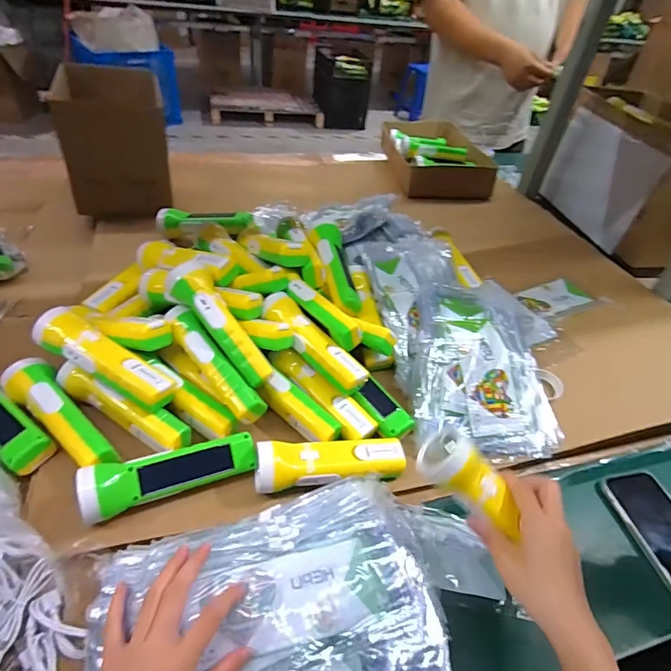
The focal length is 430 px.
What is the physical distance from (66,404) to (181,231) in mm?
425

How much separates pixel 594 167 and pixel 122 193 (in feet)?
3.408

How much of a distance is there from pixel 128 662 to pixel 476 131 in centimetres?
163.5

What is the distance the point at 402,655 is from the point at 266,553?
14.4cm

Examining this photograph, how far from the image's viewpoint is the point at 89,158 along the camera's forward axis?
2.507 feet

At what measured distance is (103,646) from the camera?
13.46 inches

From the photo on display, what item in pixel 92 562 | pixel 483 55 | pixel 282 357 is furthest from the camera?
pixel 483 55

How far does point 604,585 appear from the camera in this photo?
1.792 ft

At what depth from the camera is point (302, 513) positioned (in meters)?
0.428

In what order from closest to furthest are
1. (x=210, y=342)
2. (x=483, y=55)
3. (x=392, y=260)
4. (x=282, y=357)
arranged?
(x=210, y=342), (x=282, y=357), (x=392, y=260), (x=483, y=55)

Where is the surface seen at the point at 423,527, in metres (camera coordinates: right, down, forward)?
(0.097, 0.210, 0.471)

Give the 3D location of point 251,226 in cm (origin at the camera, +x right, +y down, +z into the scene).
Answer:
(-15.1, -19.6, 77.5)

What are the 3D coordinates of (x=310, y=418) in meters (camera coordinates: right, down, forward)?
(-0.029, 0.097, 0.502)

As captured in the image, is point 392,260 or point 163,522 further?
point 392,260

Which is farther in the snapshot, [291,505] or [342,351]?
[342,351]

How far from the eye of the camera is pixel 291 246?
0.593 meters

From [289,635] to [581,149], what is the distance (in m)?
1.169

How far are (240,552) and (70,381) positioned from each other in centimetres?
28.1

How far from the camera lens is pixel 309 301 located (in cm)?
58.7

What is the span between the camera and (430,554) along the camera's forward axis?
45.7 centimetres

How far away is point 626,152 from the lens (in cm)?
92.4

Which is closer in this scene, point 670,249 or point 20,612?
point 20,612

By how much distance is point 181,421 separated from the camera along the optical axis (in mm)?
496
